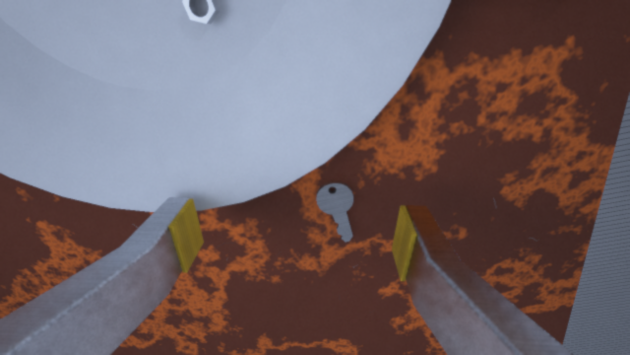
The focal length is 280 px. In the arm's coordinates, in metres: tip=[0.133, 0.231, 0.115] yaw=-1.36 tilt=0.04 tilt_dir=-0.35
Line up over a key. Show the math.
Key: pixel (337, 205)
Going straight down, the gripper lands at: (300, 194)
Offset right in the picture ≈ 0.019 m
Offset up in the picture ≈ -0.004 m
Picture right, in the arm's axes = (cos(yaw), sin(yaw)) = (cos(-1.36), sin(-1.36)) = (0.209, -0.978)
Picture up, in the arm's axes = (-sin(yaw), cos(yaw)) = (0.978, 0.209)
Move = offset right × picture right + offset up × picture up = 0.019 × (0.209, -0.978) + (-0.004) × (0.978, 0.209) = (0.000, -0.019) m
New position = tip + move = (0.133, 0.231) + (0.000, -0.019) = (0.133, 0.212) m
Length of the move = √(0.000² + (-0.019)²) = 0.019 m
Lined up before the move (within 0.02 m)? 0.019 < 0.02, so yes
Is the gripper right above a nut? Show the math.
Nut: pixel (196, 16)
Going straight down, the gripper lands at: (300, 194)
Offset right in the picture ≈ -0.035 m
Offset up in the picture ≈ 0.077 m
Picture right, in the arm's axes = (cos(yaw), sin(yaw)) = (cos(-1.36), sin(-1.36)) = (0.209, -0.978)
Picture up, in the arm's axes = (-sin(yaw), cos(yaw)) = (0.978, 0.209)
Move = offset right × picture right + offset up × picture up = -0.035 × (0.209, -0.978) + 0.077 × (0.978, 0.209) = (0.068, 0.050) m
New position = tip + move = (0.133, 0.231) + (0.068, 0.050) = (0.201, 0.281) m
Length of the move = √(0.068² + 0.050²) = 0.084 m
Lined up (within 0.02 m)? 0.084 ≥ 0.02, so no
